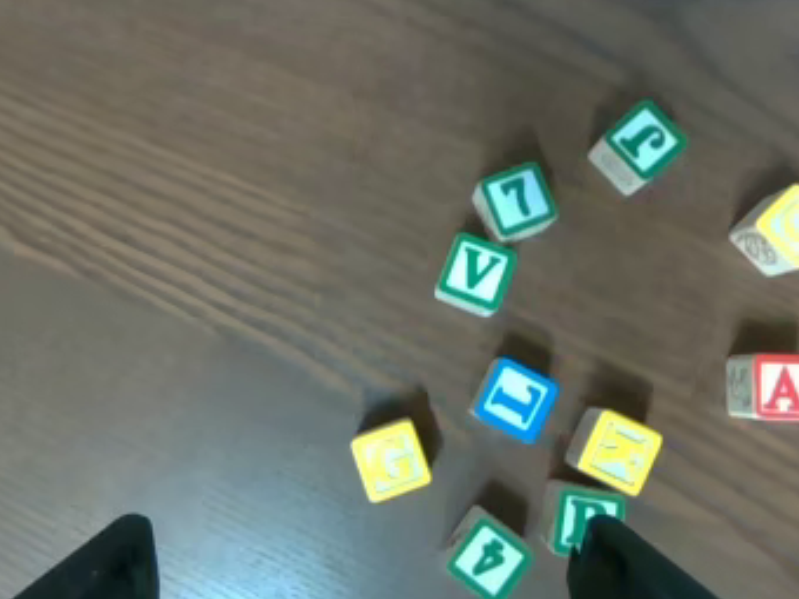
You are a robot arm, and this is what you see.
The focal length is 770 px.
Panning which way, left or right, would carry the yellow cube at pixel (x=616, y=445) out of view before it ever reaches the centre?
Left.

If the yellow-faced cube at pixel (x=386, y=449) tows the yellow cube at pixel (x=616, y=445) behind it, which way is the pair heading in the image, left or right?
Left.

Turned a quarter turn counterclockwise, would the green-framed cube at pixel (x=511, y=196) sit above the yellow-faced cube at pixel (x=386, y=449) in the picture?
Yes.

